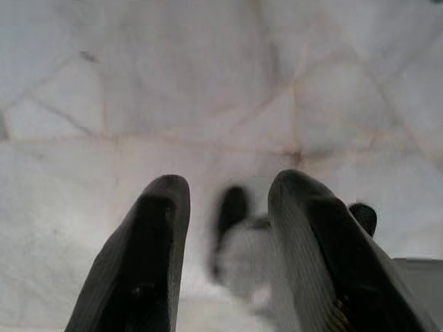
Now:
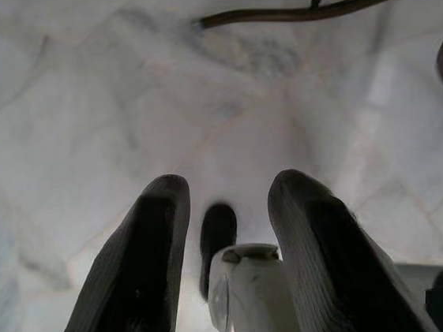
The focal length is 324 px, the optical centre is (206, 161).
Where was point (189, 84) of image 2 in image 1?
out of view
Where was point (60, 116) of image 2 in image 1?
out of view
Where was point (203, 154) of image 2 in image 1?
[144, 14]
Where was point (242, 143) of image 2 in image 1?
[183, 6]
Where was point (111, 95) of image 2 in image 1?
out of view
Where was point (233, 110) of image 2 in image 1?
out of view
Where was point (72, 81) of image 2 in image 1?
out of view
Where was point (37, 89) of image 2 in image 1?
out of view
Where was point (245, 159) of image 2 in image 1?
[186, 22]
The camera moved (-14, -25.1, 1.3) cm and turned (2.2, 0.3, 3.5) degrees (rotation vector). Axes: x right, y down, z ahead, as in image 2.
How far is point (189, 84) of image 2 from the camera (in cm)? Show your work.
Same point in image 1: out of view, so can't triangulate
Depth by eye ~ 65.8 cm
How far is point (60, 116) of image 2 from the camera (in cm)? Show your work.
Same point in image 1: out of view, so can't triangulate
Depth by eye ~ 65.1 cm
